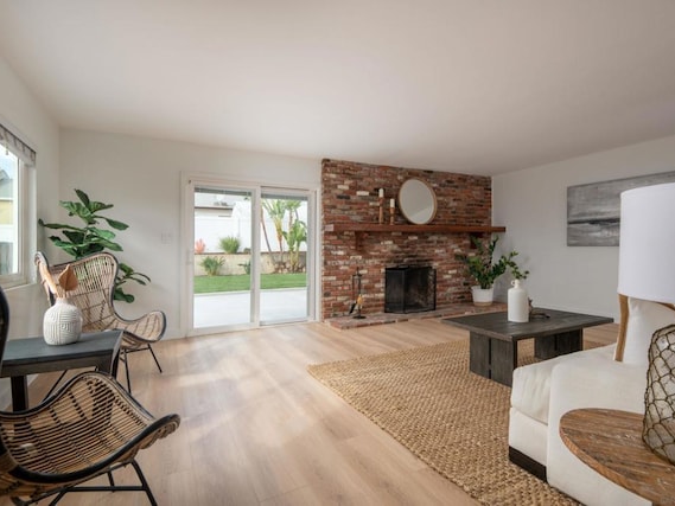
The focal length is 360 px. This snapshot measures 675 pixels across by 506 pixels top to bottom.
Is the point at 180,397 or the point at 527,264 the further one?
the point at 527,264

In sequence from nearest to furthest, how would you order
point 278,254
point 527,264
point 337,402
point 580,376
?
1. point 580,376
2. point 337,402
3. point 278,254
4. point 527,264

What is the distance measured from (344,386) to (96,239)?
2595 millimetres

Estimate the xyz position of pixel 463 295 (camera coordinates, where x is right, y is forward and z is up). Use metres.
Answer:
(2.18, 6.13, -0.74)

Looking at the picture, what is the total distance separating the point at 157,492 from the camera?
5.05ft

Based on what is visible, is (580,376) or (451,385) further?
(451,385)

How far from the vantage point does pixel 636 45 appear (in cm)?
214

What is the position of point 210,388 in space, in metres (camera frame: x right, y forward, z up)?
(-0.96, 2.69, -1.02)

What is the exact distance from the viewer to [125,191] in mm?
3933

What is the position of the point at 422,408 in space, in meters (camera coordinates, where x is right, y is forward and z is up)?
(0.55, 2.28, -1.00)

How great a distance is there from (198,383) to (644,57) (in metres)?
3.87

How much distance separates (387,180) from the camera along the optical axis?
5.45 meters

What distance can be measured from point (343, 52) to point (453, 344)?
2.93 metres

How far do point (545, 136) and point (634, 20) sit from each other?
2202 mm

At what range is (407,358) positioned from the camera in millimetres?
3289

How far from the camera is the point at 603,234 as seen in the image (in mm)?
4664

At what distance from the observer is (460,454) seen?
1.77m

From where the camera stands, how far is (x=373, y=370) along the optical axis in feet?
9.82

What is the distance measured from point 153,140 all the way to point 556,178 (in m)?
5.47

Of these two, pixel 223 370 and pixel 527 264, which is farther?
pixel 527 264

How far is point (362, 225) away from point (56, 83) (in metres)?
3.44

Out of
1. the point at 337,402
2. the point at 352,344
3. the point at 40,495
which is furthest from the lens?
the point at 352,344

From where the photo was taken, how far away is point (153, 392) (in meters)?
2.60
